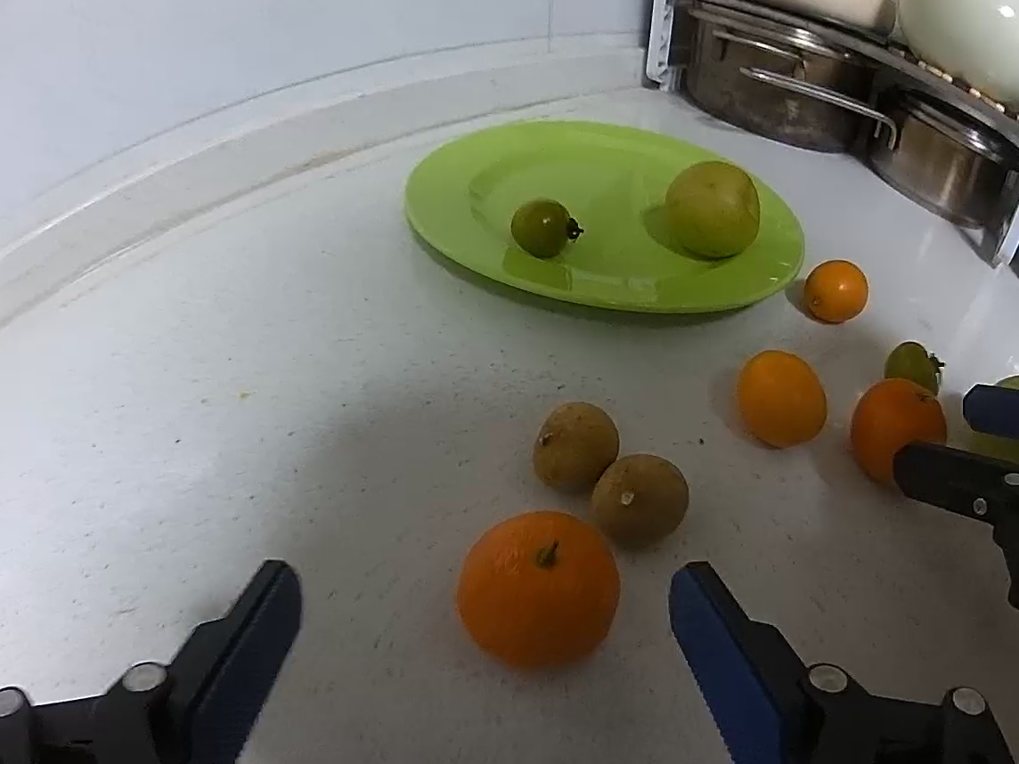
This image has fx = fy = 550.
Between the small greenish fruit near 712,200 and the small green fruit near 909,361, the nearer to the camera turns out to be the small green fruit.
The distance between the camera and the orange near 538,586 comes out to 0.120 m.
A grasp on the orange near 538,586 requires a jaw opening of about 0.039 m.
